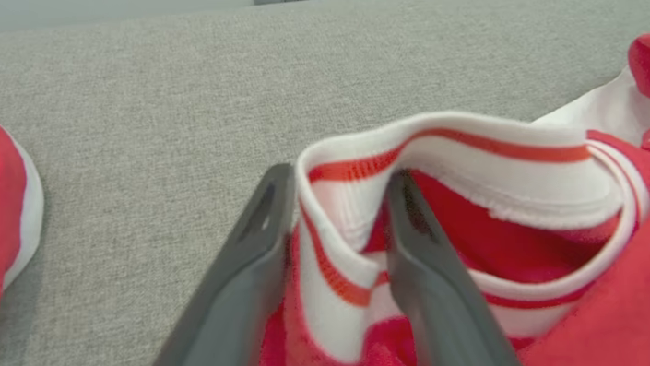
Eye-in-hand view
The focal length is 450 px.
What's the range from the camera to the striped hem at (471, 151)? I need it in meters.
0.10

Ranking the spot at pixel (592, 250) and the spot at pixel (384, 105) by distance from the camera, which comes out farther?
spot at pixel (384, 105)

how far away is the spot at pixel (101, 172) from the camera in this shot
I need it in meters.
0.19

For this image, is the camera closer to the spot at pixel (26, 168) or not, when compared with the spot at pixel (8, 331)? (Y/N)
N

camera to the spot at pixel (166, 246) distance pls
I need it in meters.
0.17

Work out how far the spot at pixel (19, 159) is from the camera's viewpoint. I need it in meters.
0.17

